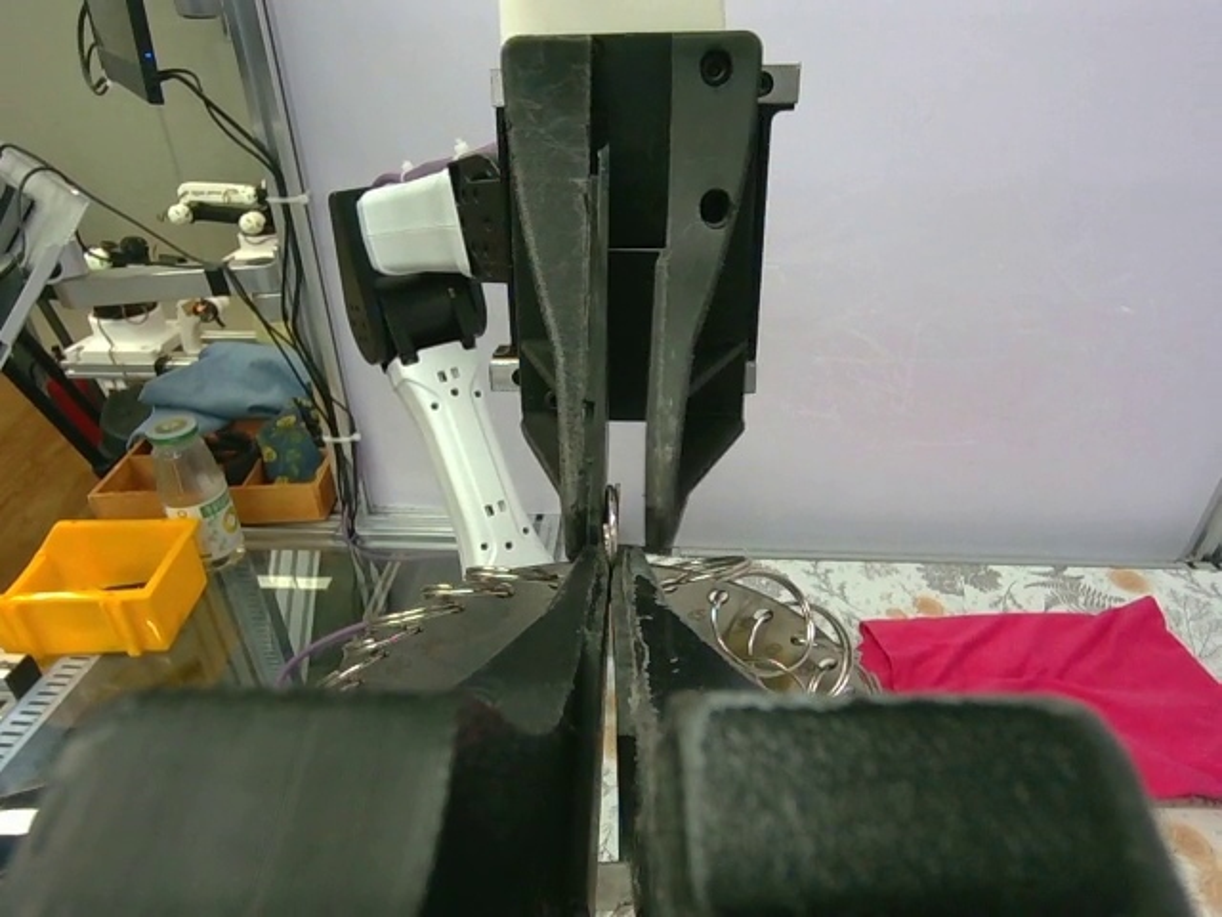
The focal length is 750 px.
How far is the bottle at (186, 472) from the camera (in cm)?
79.7
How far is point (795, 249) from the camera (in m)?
0.734
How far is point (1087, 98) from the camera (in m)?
0.649
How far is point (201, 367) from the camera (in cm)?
101.2
